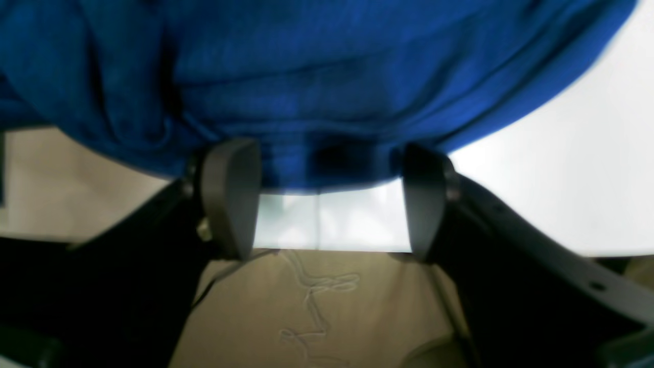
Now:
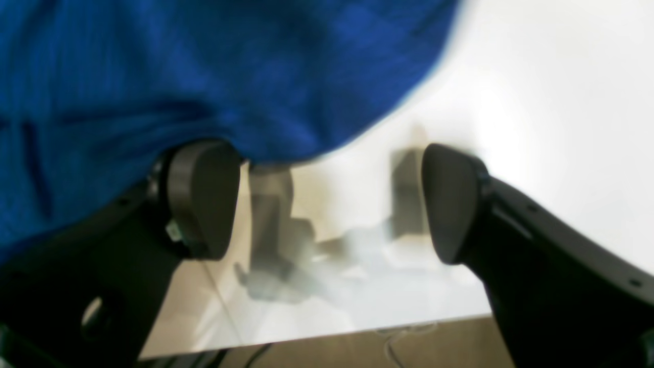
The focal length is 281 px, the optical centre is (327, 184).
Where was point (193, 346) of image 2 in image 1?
[263, 241]
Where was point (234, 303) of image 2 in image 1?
[325, 206]
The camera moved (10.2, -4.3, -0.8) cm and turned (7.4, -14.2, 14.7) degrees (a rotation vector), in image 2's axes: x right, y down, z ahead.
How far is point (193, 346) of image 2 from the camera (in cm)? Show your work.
In image 1: (263, 241)
Lens distortion: small
Without the rotation = (263, 241) rotated by (-7.4, 14.2, -14.7) degrees = (353, 284)
Shift in x = 353 - 193 = 160 px
Pixels from centre = 353 - 327 = 26 px
Depth = (focal length × move right - pixels from centre × move ahead) / shift = (281 × 10.2 - 26 × (-0.8)) / 160 = (2866.2 - (-20.8)) / 160 = 2887 / 160 = 18.0 cm
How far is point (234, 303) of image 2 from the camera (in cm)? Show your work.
In image 1: (325, 206)
Lens distortion: small
Without the rotation = (325, 206) rotated by (-7.4, 14.2, -14.7) degrees = (407, 235)
Shift in x = 407 - 234 = 173 px
Pixels from centre = 407 - 327 = 80 px
Depth = (focal length × move right - pixels from centre × move ahead) / shift = (281 × 10.2 - 80 × (-0.8)) / 173 = (2866.2 - (-64)) / 173 = 2930.2 / 173 = 16.9 cm
